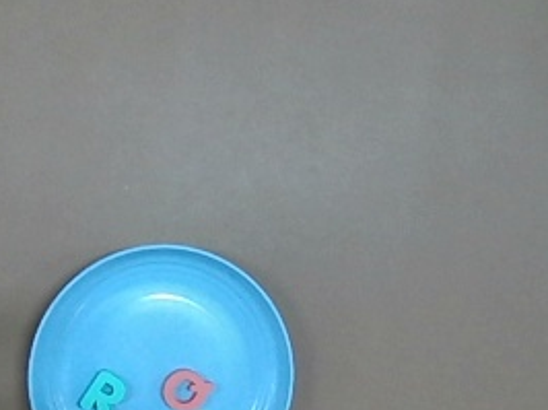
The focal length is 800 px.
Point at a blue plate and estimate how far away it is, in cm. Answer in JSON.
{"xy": [161, 353], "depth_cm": 61.0}
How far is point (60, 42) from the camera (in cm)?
59.5
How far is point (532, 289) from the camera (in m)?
0.637
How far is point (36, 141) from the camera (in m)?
0.597
